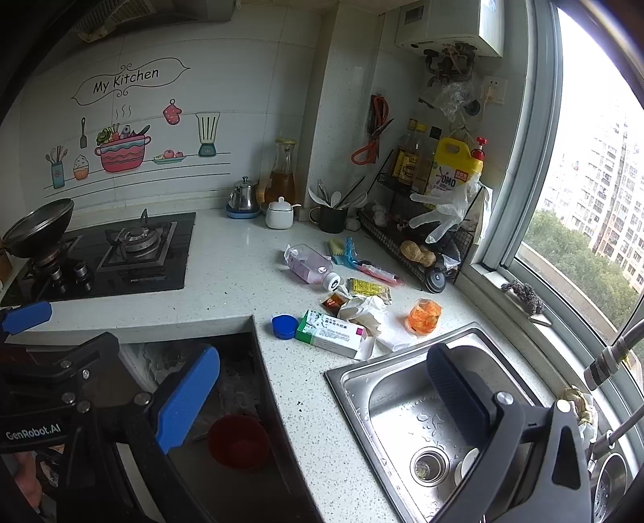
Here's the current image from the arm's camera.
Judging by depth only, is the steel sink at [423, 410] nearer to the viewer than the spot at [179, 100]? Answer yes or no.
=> yes
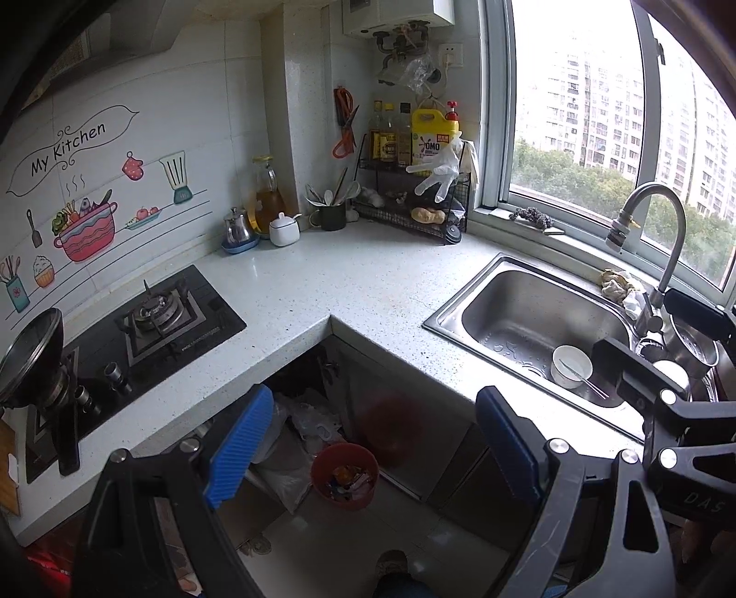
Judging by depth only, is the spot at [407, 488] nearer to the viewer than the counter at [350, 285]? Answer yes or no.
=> no
